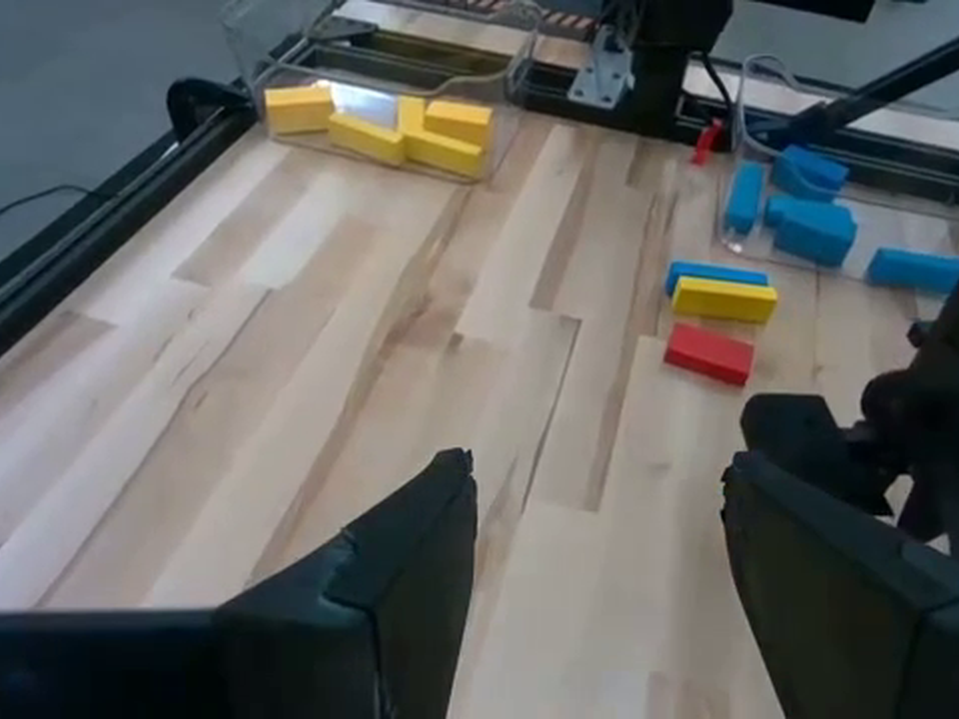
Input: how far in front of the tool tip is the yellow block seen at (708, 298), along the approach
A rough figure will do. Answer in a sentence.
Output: The along-axis distance from the fingertips to the yellow block seen at (708, 298) works out to 39 cm.
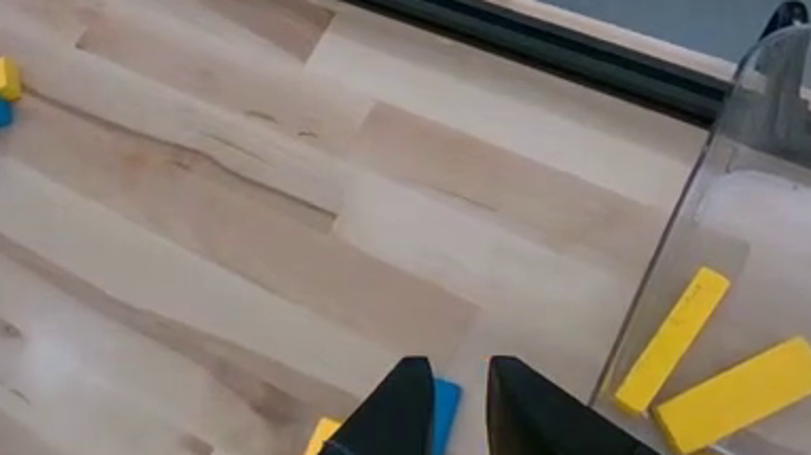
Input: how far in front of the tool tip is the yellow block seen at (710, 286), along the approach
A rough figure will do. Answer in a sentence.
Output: The along-axis distance from the fingertips to the yellow block seen at (710, 286) works out to 20 cm.
